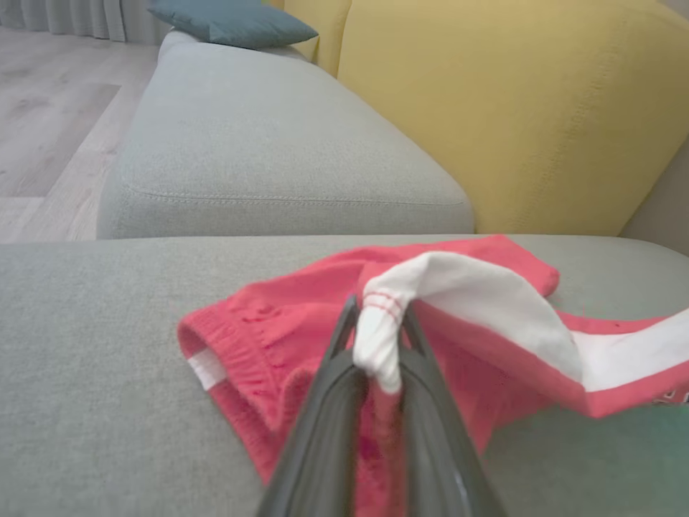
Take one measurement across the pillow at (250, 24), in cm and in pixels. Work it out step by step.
Real size ≈ 50.9 cm
Edges: (171, 24), (306, 24)
Size in the image = 306 - 171 = 135 px
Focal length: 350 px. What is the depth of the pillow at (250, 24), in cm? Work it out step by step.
Depth = focal length * real size / size in the image = 350 * 50.9 / 135 = 132.0 cm
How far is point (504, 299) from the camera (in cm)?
12.5
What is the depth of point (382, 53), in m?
1.00
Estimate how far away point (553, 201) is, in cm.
57.9
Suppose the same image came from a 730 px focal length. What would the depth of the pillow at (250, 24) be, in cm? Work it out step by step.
Depth = focal length * real size / size in the image = 730 * 50.9 / 135 = 275.2 cm
